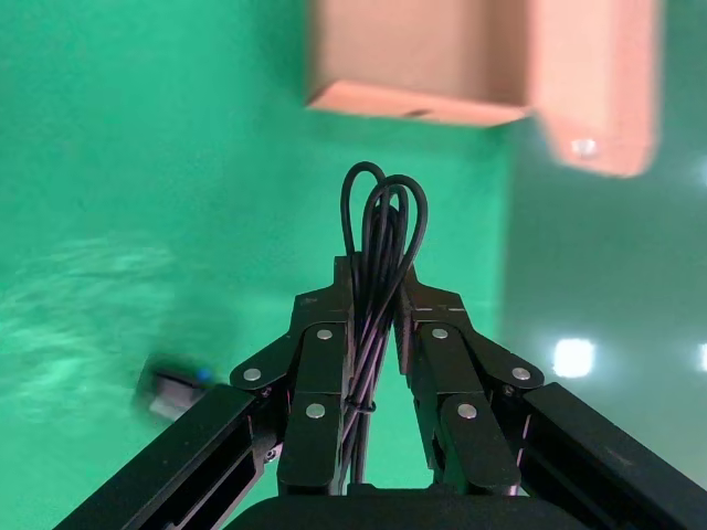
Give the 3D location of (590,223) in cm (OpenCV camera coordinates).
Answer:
(24.3, -4.2, 49.6)

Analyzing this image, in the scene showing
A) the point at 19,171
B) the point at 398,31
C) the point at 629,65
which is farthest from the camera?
the point at 629,65

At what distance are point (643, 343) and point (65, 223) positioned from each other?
568 mm

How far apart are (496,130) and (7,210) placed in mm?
391

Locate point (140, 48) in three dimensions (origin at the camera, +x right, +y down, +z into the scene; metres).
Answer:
(-0.146, -0.149, 0.327)

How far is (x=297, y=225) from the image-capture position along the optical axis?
0.374m

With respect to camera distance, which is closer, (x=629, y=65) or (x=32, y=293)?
(x=32, y=293)

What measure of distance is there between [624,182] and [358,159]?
1.019ft

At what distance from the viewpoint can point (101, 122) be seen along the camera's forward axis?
1.046ft

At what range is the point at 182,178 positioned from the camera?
0.340 meters

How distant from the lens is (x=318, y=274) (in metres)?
0.381

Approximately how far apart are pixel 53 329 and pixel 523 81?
40.4 cm

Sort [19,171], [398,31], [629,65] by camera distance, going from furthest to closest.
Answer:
[629,65] > [398,31] > [19,171]

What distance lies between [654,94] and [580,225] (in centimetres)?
18.2

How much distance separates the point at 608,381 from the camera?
1.686 feet

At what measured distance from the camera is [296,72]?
1.217 ft

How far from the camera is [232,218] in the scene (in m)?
0.354

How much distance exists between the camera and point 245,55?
355 millimetres

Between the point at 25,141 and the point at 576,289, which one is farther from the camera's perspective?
the point at 576,289

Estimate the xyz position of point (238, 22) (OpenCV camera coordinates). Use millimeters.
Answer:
(-85, -178, 353)

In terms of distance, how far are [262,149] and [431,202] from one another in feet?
0.498

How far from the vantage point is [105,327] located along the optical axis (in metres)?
0.323
